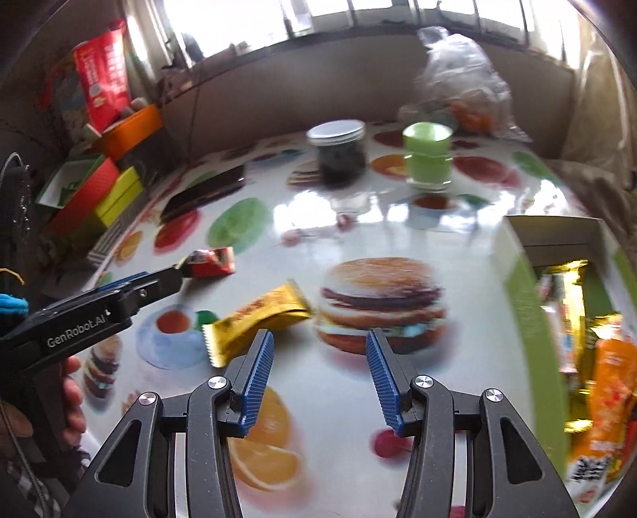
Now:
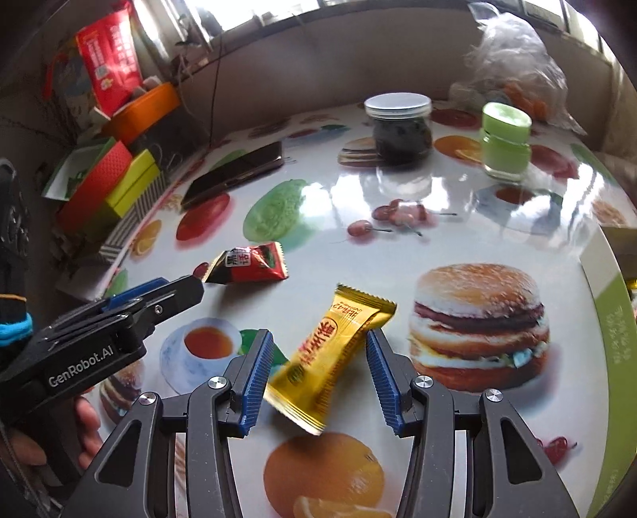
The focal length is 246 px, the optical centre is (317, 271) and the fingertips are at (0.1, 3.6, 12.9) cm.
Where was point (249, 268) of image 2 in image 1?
[205, 265]
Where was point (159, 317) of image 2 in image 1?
[143, 301]
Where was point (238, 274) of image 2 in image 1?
[197, 270]
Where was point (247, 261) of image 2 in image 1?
[204, 259]
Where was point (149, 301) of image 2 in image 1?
[136, 285]
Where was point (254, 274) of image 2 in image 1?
[209, 270]
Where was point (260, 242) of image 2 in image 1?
[217, 247]
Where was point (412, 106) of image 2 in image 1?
[345, 133]
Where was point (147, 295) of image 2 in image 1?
[135, 281]
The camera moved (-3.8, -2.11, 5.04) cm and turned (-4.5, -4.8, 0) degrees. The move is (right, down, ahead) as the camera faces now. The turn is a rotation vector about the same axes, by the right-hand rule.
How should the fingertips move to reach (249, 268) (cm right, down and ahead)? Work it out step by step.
Match in image 1: (205, 265)
Lens distortion: small
With the camera's turn undone = (205, 265) rotated by (4.5, 4.8, 0) degrees = (229, 246)
Parallax in y = 246 − 268 = -22 px
Pixels from centre = 246 − 271 = -25 px
Depth = (focal length × move down − pixels from centre × move ahead) ÷ parallax = (246 × (-2.11) − (-25) × 5.04) ÷ (-22) = (-519.06 − (-126)) ÷ (-22) = -393.06 ÷ (-22) = 17.9 cm
Right of the camera ≈ -5.1 cm
Down from the camera ≈ -0.2 cm
Offset = (right, down, depth) − fingertips = (-5.1, -0.2, 17.9) − (0.1, 3.6, 12.9) = (-5.2, -3.8, 5.0) cm
Between the fingers? no
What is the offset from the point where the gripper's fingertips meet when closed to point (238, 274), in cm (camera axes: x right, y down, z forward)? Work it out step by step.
Match in image 1: (197, 270)
Lens distortion: small
With the camera's turn undone = (197, 270) rotated by (4.5, 4.8, 0) degrees = (221, 251)
Parallax in y = 251 − 274 = -23 px
Pixels from centre = 251 − 271 = -20 px
Depth = (focal length × move down − pixels from centre × move ahead) ÷ parallax = (246 × (-2.11) − (-20) × 5.04) ÷ (-23) = (-519.06 − (-100.8)) ÷ (-23) = -418.26 ÷ (-23) = 18.2 cm
Right of the camera ≈ -6.1 cm
Down from the camera ≈ 0.2 cm
Offset = (right, down, depth) − fingertips = (-6.1, 0.2, 18.2) − (0.1, 3.6, 12.9) = (-6.2, -3.4, 5.3) cm
Between the fingers? no
